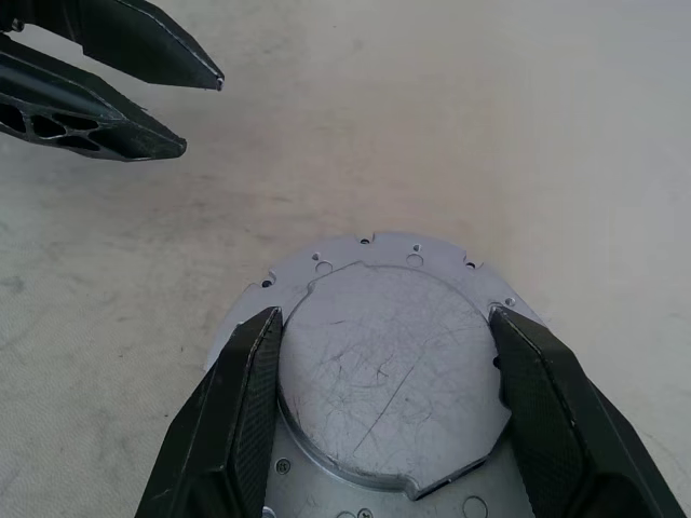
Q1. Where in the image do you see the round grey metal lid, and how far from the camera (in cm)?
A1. (391, 362), 10cm

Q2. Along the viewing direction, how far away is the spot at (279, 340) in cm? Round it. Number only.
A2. 10

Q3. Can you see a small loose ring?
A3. no

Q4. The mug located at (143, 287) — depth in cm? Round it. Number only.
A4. not in view

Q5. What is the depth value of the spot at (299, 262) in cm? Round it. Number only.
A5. 12

